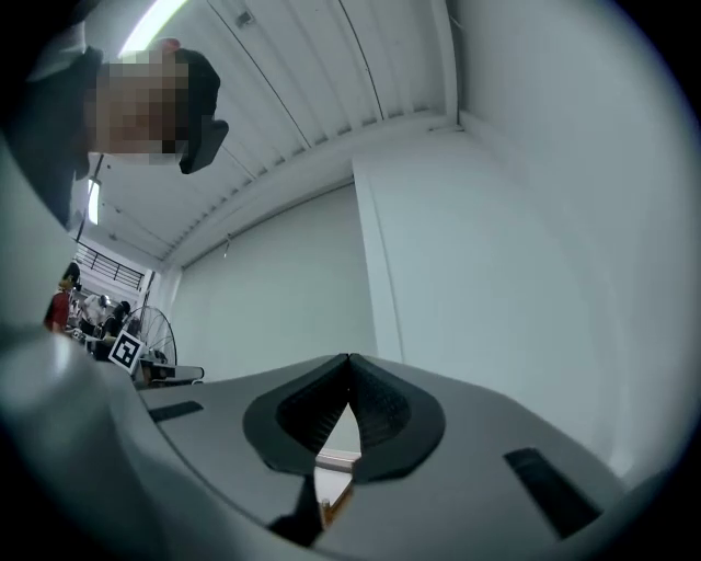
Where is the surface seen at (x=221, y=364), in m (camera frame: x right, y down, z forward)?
(-1.161, 0.786, 1.146)

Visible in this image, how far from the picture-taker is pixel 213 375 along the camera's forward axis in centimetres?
114.4

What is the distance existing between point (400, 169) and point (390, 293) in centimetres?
83.7

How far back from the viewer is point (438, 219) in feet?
2.46

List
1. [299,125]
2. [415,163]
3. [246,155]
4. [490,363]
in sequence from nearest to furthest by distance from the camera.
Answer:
1. [490,363]
2. [415,163]
3. [299,125]
4. [246,155]

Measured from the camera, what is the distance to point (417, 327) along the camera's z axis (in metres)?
0.62

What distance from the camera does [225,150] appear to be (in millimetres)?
1135

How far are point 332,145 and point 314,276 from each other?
1.14 metres

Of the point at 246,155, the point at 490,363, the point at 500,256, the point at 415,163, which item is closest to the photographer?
the point at 490,363

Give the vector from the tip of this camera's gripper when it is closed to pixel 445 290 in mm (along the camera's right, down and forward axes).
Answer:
(388, 8, 522)

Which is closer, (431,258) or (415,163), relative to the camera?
(431,258)

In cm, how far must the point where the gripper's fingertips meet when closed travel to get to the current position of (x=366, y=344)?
80.9

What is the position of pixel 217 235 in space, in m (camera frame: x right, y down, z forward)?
(-1.778, -0.539, 1.799)

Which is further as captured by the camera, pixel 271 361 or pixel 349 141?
pixel 349 141

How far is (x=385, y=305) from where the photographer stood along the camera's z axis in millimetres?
694

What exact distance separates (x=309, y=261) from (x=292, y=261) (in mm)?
158

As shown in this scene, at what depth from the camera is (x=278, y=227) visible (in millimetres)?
1479

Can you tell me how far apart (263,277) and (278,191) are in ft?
2.79

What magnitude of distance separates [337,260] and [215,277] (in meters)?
1.62

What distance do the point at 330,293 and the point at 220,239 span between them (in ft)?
6.28

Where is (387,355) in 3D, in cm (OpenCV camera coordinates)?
(13.8, 31.7, 61.5)

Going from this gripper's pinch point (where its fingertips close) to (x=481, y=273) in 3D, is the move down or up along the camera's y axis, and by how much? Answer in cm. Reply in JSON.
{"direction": "up", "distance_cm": 6.4}

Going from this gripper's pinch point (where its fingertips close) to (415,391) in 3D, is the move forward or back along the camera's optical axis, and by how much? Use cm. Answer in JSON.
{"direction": "back", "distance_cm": 4.6}

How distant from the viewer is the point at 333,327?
0.94 meters

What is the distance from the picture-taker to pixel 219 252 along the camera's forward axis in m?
1.80

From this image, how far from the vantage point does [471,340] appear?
1.727 feet

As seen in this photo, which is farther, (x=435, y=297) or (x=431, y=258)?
(x=431, y=258)
